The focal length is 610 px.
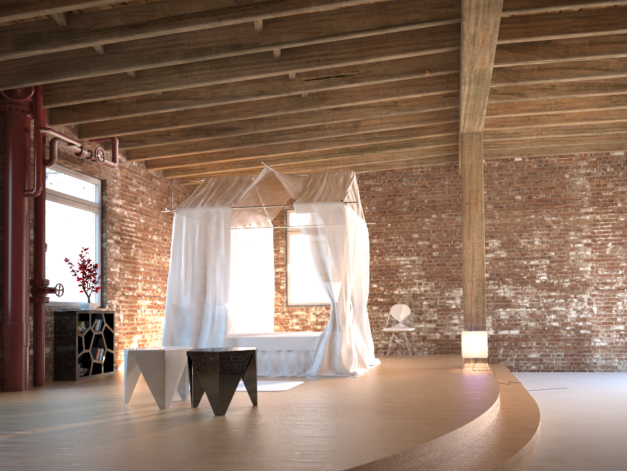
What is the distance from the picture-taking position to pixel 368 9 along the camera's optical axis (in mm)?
5731

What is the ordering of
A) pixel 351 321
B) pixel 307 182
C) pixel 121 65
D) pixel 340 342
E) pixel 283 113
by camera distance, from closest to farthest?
pixel 121 65, pixel 340 342, pixel 283 113, pixel 307 182, pixel 351 321

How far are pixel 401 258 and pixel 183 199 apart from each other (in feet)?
13.4

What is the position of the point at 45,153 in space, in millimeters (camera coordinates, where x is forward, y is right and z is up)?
(7236, -3040, 913)

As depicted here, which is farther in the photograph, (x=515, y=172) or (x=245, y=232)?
(x=515, y=172)

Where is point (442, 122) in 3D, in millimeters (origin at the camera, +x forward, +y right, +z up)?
(8410, 1774, 1553)

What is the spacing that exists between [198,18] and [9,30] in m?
1.81

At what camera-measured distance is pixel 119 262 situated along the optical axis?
29.7 feet

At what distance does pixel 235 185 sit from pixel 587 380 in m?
5.84

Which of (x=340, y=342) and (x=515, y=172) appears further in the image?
(x=515, y=172)

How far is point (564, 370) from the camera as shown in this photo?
982cm

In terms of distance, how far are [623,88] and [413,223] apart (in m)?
4.23

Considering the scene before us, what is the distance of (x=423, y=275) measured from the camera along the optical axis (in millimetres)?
10566

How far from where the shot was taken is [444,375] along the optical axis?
273 inches

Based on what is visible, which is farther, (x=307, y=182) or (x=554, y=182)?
(x=554, y=182)

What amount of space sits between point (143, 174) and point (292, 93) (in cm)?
378

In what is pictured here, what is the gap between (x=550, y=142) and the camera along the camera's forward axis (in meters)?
9.72

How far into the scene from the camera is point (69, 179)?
323 inches

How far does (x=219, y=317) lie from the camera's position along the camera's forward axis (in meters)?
7.55

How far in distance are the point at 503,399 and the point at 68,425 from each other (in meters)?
4.11

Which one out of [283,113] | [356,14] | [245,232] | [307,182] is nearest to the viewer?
[356,14]

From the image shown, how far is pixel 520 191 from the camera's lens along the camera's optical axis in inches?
408

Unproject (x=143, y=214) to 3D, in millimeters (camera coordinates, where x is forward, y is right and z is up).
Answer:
(9803, -2669, 308)
